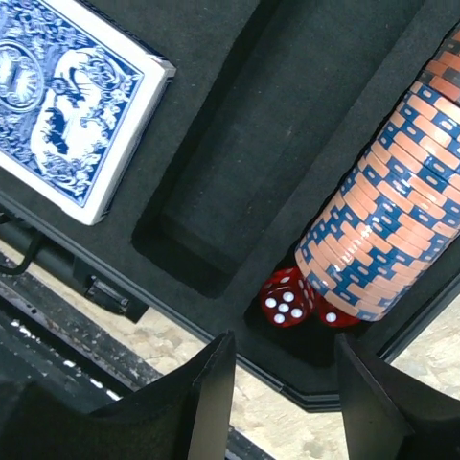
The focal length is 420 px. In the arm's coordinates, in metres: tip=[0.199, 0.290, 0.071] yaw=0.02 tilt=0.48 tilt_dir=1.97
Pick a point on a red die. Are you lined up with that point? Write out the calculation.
Red die: pixel (286, 292)
Where the gripper would land: (294, 314)
Offset right in the picture: about -0.003 m
Offset up in the picture: about 0.009 m
Picture right, in the arm's axes = (cos(yaw), sin(yaw)) = (cos(0.02), sin(0.02)) = (1.000, 0.020)
Picture up, in the arm's axes = (-sin(yaw), cos(yaw)) = (-0.020, 1.000)
Move = offset right * picture right + offset up * picture up = -0.003 * (1.000, 0.020) + 0.009 * (-0.020, 1.000) = (-0.003, 0.009) m
New position = tip + move = (0.199, 0.290) + (-0.003, 0.009) = (0.196, 0.299) m
Distance to move = sqrt((-0.003)^2 + 0.009^2) = 0.009 m
Lined up (within 0.02 m)? 0.009 < 0.02, so yes
